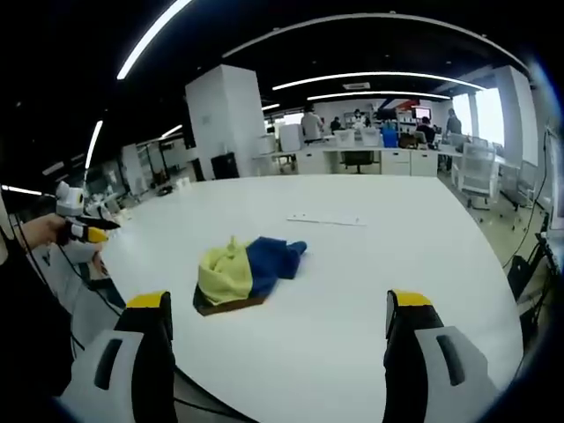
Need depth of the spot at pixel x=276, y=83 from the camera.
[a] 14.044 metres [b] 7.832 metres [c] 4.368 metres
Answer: c
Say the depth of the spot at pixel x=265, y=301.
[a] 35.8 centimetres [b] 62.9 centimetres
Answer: a
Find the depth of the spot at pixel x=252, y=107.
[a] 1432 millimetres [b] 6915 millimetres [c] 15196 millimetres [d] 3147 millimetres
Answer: d
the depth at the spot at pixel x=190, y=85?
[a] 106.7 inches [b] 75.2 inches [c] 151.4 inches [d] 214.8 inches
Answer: a
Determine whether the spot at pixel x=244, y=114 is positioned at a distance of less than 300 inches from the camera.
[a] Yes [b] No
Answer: a
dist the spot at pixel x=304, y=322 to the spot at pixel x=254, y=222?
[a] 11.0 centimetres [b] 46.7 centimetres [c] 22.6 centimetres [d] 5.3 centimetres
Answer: b
